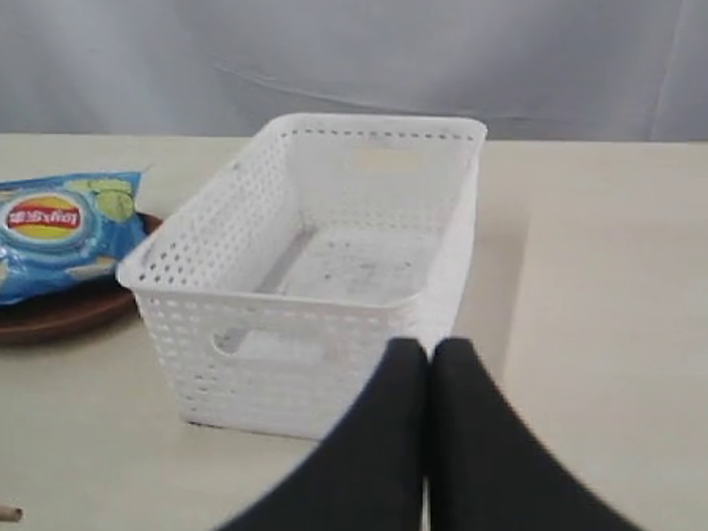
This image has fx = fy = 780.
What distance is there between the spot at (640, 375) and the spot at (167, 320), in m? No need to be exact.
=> approx. 0.24 m
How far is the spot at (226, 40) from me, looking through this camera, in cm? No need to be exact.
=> approx. 107 cm
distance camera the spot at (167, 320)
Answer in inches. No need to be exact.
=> approx. 15 in
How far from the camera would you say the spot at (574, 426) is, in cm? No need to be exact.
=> approx. 39 cm
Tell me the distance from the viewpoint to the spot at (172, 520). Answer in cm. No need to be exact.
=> approx. 37 cm
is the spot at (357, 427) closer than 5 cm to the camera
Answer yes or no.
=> no
